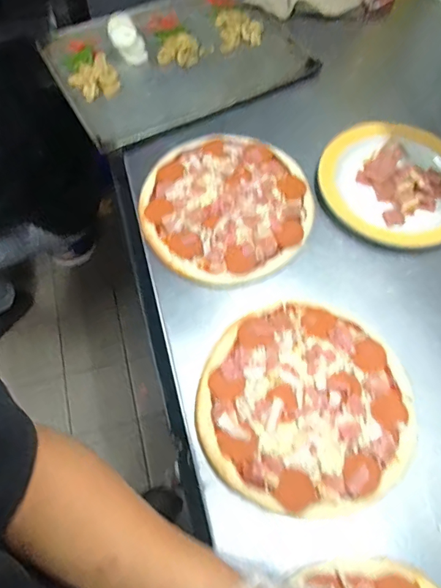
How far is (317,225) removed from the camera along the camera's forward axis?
662 mm

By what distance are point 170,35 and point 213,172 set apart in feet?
1.284

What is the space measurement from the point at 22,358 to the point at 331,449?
4.410ft

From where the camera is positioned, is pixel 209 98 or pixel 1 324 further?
pixel 1 324

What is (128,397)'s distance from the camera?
150.0cm

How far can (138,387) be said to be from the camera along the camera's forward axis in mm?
1505

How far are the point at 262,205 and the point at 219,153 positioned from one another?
0.124m

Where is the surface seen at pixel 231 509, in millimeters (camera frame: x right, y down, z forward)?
(15, 286, 578)

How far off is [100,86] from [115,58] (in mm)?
88

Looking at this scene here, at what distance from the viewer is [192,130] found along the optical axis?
2.552ft

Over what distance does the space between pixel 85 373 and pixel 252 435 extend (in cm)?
114.3

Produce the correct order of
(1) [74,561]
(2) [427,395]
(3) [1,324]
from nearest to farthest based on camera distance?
(1) [74,561], (2) [427,395], (3) [1,324]

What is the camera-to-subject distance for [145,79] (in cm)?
84.6

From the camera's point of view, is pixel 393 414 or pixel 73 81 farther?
pixel 73 81

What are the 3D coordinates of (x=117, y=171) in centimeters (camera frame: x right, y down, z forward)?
(-17.7, -21.0, 74.9)

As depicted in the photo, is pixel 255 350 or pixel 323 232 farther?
pixel 323 232

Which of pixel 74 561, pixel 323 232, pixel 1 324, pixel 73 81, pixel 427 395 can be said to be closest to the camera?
pixel 74 561

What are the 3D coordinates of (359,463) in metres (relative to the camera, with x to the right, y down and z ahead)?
(0.159, 0.195, 0.502)

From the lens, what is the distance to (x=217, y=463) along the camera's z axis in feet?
1.643

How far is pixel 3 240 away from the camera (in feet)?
3.690

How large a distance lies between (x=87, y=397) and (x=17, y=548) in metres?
1.268

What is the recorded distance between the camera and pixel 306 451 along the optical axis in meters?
0.503

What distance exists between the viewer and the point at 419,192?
69.0 cm
